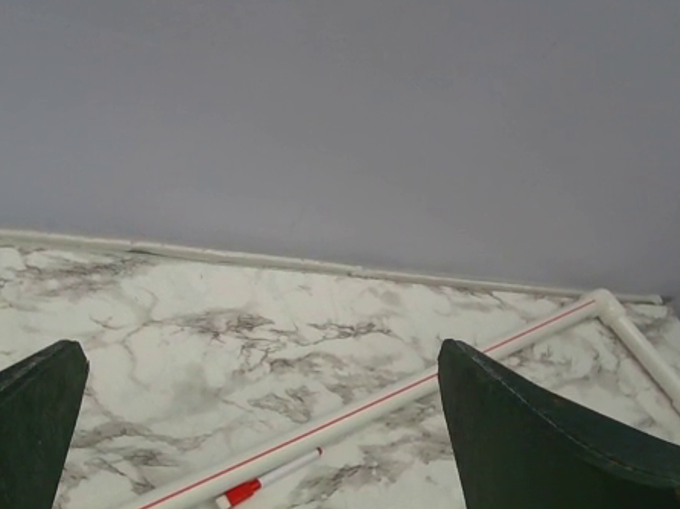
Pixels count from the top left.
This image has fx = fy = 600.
Estimate the camera's range to the white red-striped pipe @ (405,394). Report lengths in centimetres.
61.5
Estimate the camera's range to pixel (87,470). Report lengths in centimetres.
45.7
Estimate the camera's range to pixel (277,169). Report lengths in centimetres.
58.6
Estimate the camera's range to pixel (400,79). Report lengths in centimetres.
53.0
Estimate the camera's range to pixel (514,313). Report lengths in centimetres.
80.0
